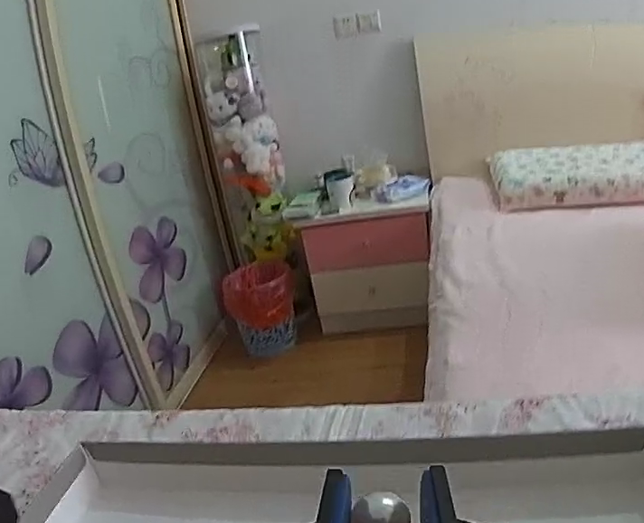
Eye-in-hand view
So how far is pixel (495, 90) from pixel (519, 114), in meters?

It comes to 0.124m.

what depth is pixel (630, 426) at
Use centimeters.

Estimated at 22.5cm.

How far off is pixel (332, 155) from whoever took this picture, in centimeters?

Pixel (332, 155) sits about 219.2cm away.

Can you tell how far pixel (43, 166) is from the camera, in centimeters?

135.2cm or so.

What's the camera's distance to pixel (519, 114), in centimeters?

Estimated at 191.0cm.

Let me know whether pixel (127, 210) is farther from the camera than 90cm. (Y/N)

Y

